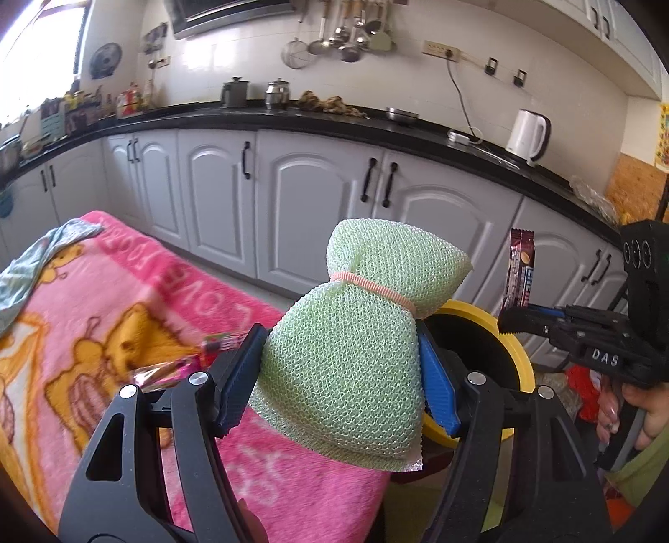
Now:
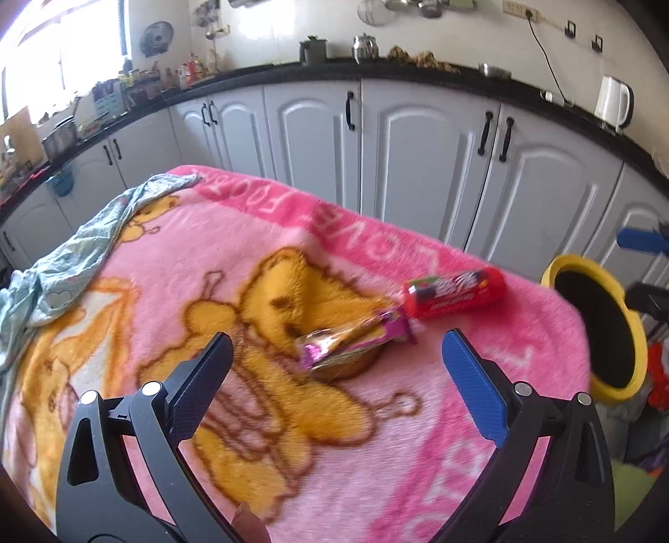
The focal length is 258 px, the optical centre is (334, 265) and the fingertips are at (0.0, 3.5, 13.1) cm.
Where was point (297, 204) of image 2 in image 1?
[157, 264]
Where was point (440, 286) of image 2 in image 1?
[225, 342]
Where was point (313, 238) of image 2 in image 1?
[158, 296]
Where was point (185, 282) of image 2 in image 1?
[77, 324]
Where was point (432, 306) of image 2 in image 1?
[215, 357]
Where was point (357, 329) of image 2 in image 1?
[162, 369]
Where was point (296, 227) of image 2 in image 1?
[149, 285]
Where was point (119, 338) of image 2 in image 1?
[35, 361]
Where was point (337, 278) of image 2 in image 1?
[168, 329]
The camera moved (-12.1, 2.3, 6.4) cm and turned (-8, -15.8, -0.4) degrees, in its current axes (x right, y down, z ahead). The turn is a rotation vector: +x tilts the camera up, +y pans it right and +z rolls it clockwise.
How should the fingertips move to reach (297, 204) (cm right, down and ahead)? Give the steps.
In image 1: (157, 264)
Lens distortion: too large to triangulate
Estimated depth ≈ 30.4 cm
Right of the camera ≈ -4.5 cm
Down from the camera ≈ -7.3 cm
From the fingertips = (right, down, depth) - fingertips = (-4.5, -7.3, 30.4) - (0.0, 3.5, 13.1) = (-4.5, -10.8, 17.3) cm
If I closed now, would that point be between the fingertips? no
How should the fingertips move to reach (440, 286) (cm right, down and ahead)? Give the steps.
In image 1: (225, 342)
Lens distortion: too large to triangulate
Estimated depth ≈ 18.9 cm
Right of the camera ≈ 8.3 cm
Down from the camera ≈ 1.6 cm
From the fingertips = (right, down, depth) - fingertips = (8.3, 1.6, 18.9) - (0.0, 3.5, 13.1) = (8.3, -1.9, 5.8) cm
If I closed now, would that point be between the fingertips? no
